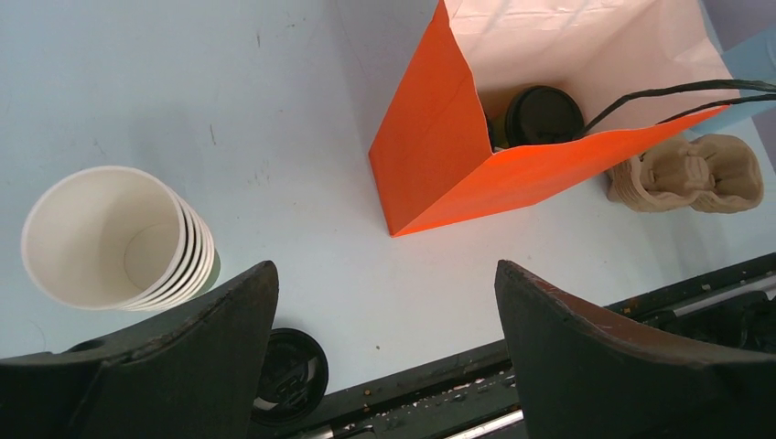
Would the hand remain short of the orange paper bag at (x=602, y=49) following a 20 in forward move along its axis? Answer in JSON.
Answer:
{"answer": false}
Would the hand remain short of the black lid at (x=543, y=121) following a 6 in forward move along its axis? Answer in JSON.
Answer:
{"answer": true}
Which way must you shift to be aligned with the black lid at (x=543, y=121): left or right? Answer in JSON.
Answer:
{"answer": "right"}
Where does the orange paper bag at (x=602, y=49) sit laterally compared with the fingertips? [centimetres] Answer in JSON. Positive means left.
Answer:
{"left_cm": -20.8}
